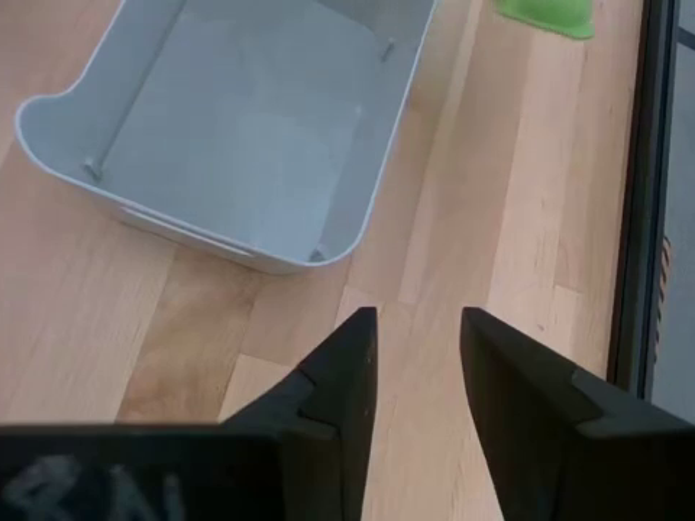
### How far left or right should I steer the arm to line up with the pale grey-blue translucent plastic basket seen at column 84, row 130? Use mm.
left by 149

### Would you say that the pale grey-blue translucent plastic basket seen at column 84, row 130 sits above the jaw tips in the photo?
yes

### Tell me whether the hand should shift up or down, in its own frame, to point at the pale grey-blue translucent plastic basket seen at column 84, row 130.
up

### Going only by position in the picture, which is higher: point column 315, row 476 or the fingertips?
the fingertips

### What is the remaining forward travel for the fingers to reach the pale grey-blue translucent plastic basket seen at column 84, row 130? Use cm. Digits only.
13

